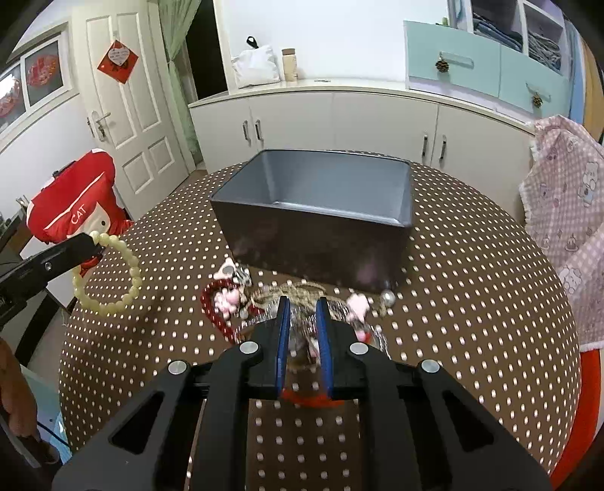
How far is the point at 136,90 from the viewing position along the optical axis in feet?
3.901

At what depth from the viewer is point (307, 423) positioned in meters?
0.108

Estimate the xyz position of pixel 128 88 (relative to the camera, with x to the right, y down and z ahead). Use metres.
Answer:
(-1.312, -1.211, 1.105)

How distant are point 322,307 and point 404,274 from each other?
0.326 feet

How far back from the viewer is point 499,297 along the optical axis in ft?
0.471

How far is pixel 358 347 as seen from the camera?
79mm

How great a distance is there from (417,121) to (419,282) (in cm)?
72.8

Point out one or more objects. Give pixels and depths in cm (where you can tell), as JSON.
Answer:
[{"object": "cream bead bracelet", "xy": [113, 275]}, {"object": "long white cabinet", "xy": [339, 121], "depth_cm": 77.0}, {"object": "red cat cushion", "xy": [76, 204]}]

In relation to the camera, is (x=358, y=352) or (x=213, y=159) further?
(x=213, y=159)

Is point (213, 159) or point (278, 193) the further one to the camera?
point (213, 159)

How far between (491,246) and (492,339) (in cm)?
10.6

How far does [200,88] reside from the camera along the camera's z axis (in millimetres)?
1770

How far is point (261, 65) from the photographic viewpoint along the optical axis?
0.998m

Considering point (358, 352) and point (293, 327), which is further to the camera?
point (293, 327)

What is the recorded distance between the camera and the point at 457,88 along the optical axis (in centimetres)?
55.6

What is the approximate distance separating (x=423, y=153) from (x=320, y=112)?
16.06 inches

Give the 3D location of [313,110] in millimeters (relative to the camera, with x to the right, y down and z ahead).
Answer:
(47, -517, 781)

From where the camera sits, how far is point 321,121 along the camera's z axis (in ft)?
2.619
